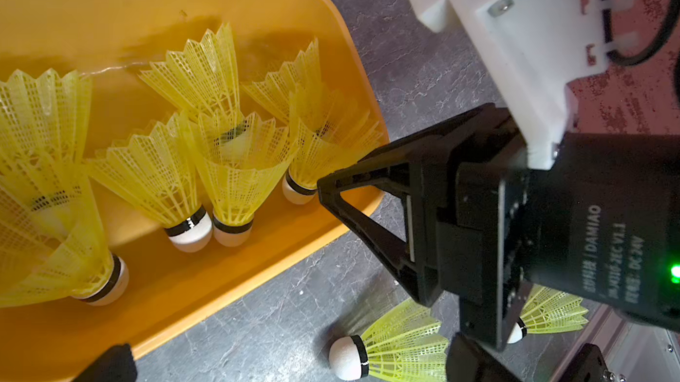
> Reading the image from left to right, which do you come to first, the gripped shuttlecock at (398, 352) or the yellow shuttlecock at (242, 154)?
the yellow shuttlecock
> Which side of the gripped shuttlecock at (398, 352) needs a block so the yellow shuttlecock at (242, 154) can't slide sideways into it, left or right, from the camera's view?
left
